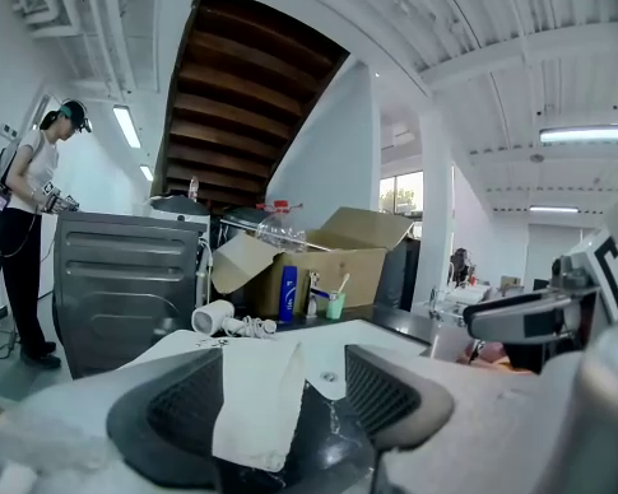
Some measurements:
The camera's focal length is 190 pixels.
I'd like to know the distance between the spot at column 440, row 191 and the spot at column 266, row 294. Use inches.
around 69 in
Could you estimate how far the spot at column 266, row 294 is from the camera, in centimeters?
around 74 cm
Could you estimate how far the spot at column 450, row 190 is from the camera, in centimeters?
around 158 cm
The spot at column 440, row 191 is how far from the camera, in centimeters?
around 159 cm
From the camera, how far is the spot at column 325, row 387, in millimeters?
around 298 mm
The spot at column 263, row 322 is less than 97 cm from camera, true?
yep
